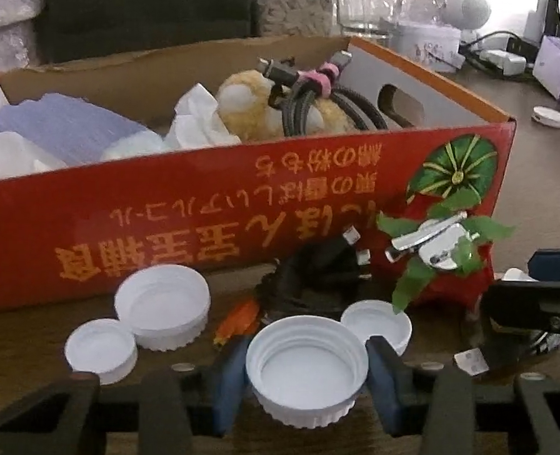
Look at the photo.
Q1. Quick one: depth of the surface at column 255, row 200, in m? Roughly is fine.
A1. 0.20 metres

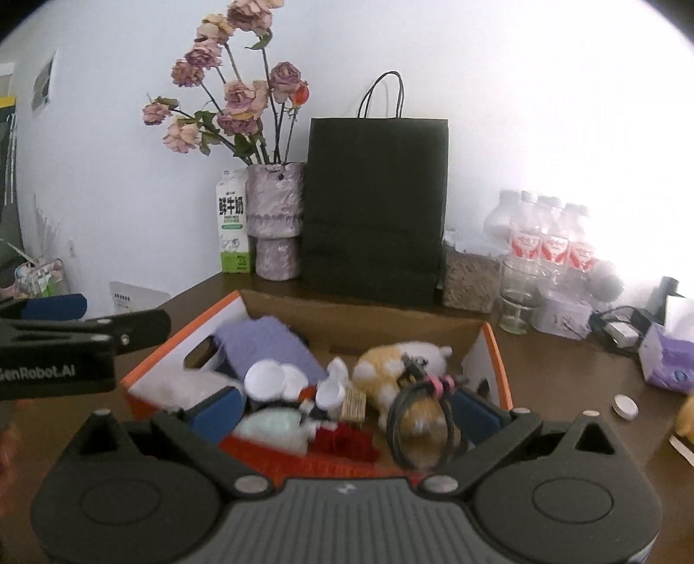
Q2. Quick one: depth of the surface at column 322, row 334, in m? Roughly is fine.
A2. 0.42 metres

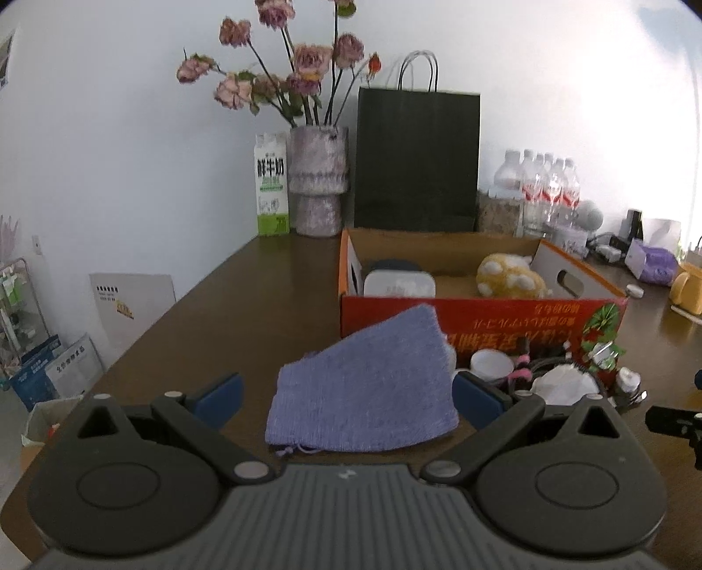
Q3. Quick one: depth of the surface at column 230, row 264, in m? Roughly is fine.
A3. 0.55 metres

